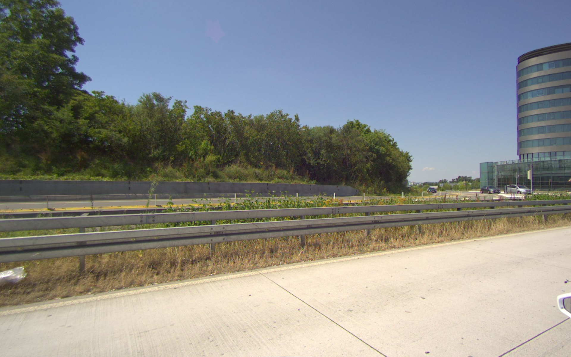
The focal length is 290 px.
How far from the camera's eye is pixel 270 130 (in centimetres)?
3159

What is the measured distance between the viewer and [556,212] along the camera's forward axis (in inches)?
520

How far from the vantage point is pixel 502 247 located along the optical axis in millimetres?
6750

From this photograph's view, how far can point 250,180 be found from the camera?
23275 mm

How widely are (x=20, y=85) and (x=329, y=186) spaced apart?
24.3 m

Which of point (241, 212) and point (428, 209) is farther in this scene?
point (428, 209)

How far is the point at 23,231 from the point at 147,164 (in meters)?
16.9

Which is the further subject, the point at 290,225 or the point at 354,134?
the point at 354,134

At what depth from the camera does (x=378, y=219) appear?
730 centimetres

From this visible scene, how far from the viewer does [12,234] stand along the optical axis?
5033 mm

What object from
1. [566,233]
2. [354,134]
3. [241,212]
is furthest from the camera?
[354,134]

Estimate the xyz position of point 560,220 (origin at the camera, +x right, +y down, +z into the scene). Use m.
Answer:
(10.94, 1.54, 11.75)

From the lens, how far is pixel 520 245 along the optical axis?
7.01 m

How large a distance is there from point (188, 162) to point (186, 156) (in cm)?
104

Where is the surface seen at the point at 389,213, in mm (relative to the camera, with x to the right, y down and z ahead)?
(2604, 811, 7481)

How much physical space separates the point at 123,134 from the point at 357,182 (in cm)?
2614

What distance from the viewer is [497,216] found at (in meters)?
10.6

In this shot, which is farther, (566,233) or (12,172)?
(12,172)

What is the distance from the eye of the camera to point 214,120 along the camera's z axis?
25222 millimetres

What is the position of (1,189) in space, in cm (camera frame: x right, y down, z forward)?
(-1448, 43, 1484)

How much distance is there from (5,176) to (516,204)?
76.3ft

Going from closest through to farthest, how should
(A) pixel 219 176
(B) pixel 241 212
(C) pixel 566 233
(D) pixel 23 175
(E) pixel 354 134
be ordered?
(B) pixel 241 212 < (C) pixel 566 233 < (D) pixel 23 175 < (A) pixel 219 176 < (E) pixel 354 134

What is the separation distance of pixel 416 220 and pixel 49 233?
26.8 feet
